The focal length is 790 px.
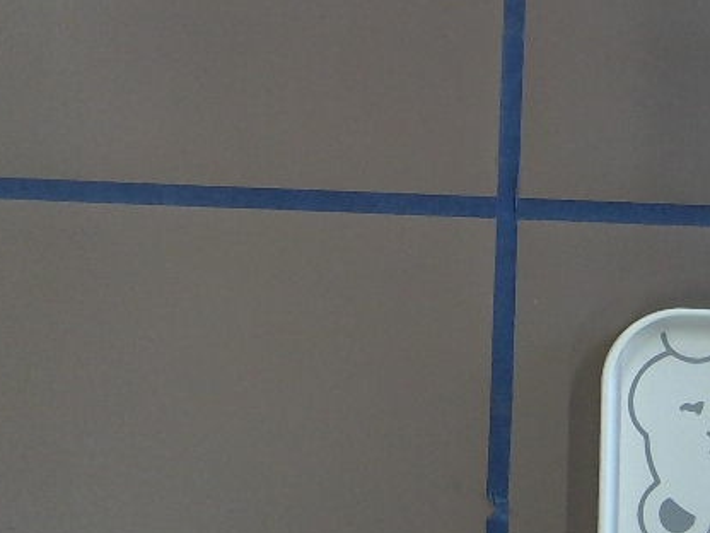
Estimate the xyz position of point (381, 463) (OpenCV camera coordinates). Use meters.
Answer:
(0.012, 0.089, 0.362)

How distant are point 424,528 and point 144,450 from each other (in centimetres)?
13.2

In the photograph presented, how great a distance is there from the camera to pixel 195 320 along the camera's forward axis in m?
0.366

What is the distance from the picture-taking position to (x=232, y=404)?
36.5 centimetres

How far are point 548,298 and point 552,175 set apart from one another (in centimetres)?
5.6

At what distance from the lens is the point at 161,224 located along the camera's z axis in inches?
14.47

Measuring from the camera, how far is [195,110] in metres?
0.368

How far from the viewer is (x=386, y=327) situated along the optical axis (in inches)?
14.28

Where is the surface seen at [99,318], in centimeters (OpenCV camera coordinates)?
(-11.6, 2.4, 36.8)

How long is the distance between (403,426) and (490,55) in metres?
0.175

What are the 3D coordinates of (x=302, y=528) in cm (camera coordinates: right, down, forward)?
(-2.3, 11.8, 36.3)

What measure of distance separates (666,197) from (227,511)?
0.246 meters

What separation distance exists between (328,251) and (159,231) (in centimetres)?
7.8

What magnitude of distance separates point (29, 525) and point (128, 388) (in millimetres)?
76

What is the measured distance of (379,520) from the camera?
0.361m

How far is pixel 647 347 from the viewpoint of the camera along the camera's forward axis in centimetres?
35.5

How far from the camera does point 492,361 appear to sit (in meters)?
0.361

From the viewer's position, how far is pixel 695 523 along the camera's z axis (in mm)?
353
